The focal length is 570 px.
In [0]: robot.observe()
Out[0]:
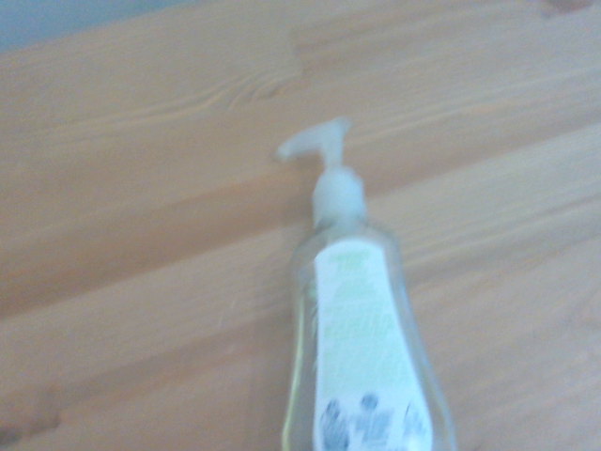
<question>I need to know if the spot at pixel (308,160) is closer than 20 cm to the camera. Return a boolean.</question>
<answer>false</answer>
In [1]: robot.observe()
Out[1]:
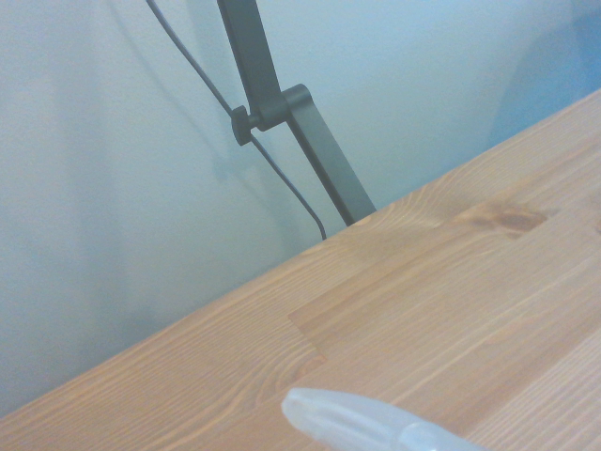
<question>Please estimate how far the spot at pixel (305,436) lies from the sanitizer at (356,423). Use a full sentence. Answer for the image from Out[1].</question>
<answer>Measured point to point, the spot at pixel (305,436) and the sanitizer at (356,423) are 2.8 cm apart.</answer>
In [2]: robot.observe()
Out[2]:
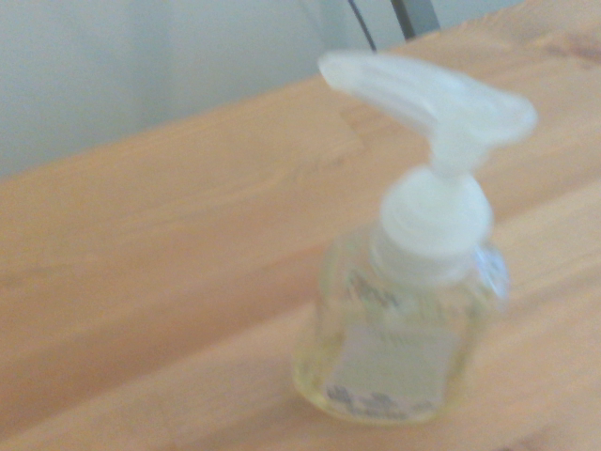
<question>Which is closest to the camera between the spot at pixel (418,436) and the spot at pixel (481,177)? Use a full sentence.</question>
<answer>Of the spot at pixel (481,177) and the spot at pixel (418,436), the one nearer the lens is the spot at pixel (418,436).</answer>
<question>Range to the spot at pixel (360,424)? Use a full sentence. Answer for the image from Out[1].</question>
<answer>Along the camera's viewing axis, the spot at pixel (360,424) is 30.7 cm out.</answer>
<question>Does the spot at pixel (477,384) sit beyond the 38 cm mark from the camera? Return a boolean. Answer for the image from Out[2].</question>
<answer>false</answer>
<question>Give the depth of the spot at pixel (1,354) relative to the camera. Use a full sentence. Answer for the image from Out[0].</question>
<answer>Relative to the camera, the spot at pixel (1,354) sits at a depth of 27.8 cm.</answer>
